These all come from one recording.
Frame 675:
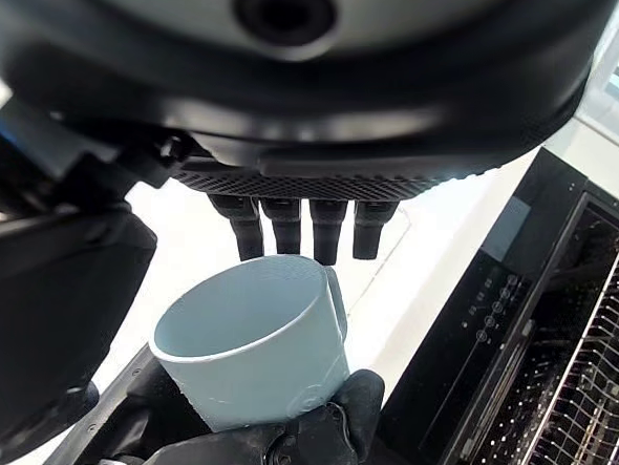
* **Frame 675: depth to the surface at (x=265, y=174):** 67 mm
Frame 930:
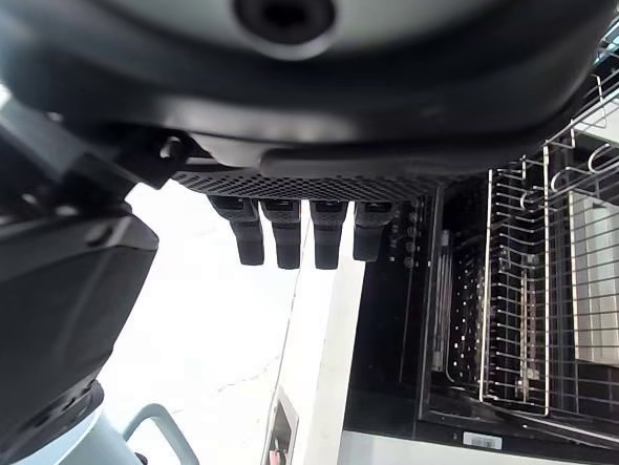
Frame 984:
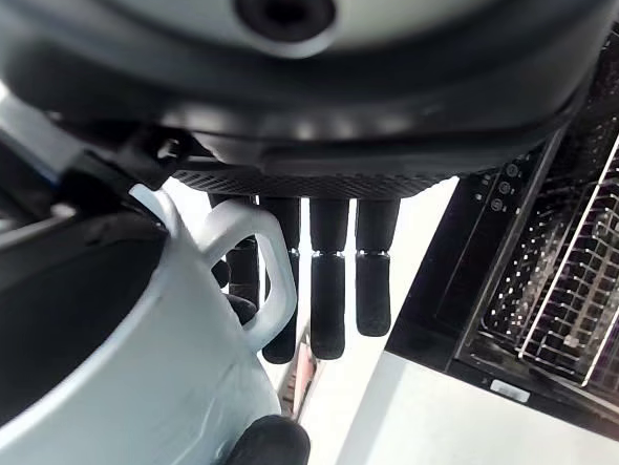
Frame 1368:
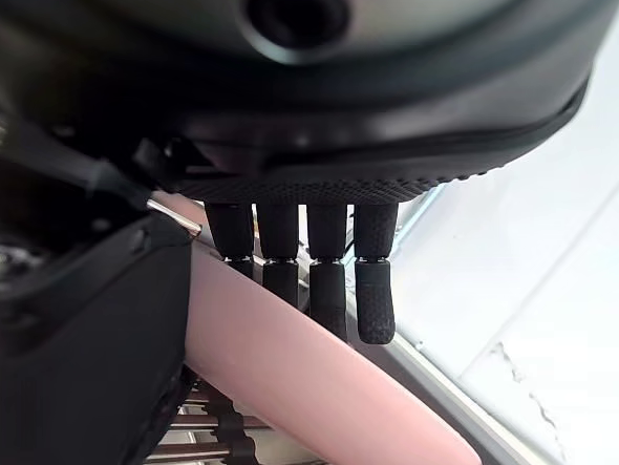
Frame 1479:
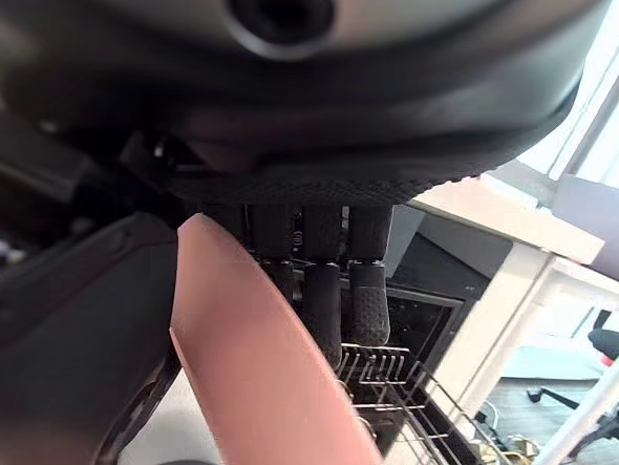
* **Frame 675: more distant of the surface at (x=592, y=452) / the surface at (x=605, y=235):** the surface at (x=605, y=235)
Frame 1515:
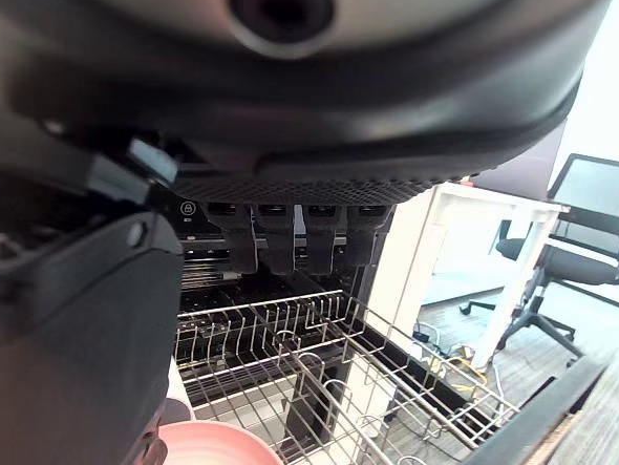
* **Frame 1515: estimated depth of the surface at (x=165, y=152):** 63 mm
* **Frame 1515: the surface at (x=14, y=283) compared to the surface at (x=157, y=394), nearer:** the surface at (x=14, y=283)
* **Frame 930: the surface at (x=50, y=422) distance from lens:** 89 mm
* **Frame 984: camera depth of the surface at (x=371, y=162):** 63 mm
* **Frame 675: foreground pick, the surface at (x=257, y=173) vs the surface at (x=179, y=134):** the surface at (x=179, y=134)
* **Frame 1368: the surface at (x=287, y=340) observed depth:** 75 mm
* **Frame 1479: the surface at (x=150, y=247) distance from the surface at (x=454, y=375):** 691 mm
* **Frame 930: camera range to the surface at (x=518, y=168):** 582 mm
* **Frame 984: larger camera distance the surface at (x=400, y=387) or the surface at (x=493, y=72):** the surface at (x=400, y=387)
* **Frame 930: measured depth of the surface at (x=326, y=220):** 147 mm
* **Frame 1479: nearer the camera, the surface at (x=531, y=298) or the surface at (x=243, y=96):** the surface at (x=243, y=96)
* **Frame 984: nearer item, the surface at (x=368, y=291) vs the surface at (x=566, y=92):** the surface at (x=566, y=92)
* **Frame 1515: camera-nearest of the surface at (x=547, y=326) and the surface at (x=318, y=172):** the surface at (x=318, y=172)
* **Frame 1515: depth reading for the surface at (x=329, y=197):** 85 mm
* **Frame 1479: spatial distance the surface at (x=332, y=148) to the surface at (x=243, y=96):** 19 mm
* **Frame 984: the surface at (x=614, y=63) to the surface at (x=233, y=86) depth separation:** 427 mm
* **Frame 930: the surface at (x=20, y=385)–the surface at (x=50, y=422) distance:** 31 mm
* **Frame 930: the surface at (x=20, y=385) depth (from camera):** 67 mm
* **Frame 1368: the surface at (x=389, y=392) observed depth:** 75 mm
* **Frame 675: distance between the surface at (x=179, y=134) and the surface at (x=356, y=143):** 33 mm
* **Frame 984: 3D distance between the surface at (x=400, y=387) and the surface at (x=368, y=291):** 386 mm
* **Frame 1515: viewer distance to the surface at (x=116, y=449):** 66 mm
